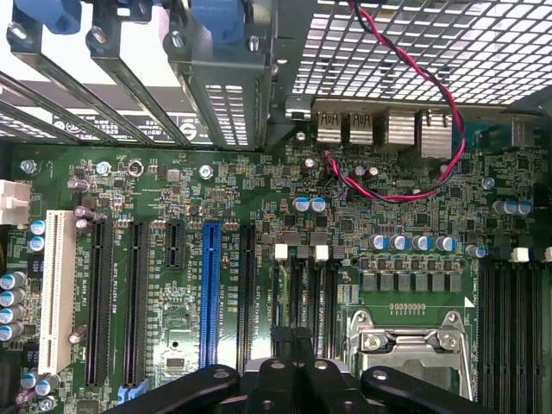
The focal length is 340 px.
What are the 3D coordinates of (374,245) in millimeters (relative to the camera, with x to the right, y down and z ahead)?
(58, 20, 197)

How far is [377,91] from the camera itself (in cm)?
16.1

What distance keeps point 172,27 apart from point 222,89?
23mm

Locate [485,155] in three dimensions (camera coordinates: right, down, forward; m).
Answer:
(0.131, -0.035, 0.210)

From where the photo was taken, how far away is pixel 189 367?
194 millimetres

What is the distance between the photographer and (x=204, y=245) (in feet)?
0.630

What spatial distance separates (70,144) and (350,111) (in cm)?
16.0

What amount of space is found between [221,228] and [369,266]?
9.1 cm

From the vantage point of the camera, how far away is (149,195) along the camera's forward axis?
197 millimetres

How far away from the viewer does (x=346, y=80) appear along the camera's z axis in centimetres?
14.8

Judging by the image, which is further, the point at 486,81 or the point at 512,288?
the point at 512,288

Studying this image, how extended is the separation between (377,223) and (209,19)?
0.506ft

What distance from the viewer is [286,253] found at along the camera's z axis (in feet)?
0.598

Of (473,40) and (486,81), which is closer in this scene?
(473,40)

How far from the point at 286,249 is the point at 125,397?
116mm

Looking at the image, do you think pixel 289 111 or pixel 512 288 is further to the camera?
pixel 512 288

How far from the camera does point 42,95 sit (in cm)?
12.1

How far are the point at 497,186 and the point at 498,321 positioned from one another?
82mm

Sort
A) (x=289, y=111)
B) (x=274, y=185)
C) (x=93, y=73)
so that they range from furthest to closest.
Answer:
(x=274, y=185), (x=289, y=111), (x=93, y=73)

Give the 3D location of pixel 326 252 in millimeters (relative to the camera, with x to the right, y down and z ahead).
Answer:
(27, 22, 182)

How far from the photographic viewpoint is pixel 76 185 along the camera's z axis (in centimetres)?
18.4

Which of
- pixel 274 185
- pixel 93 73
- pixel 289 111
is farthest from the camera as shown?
pixel 274 185

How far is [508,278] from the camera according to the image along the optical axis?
0.204m
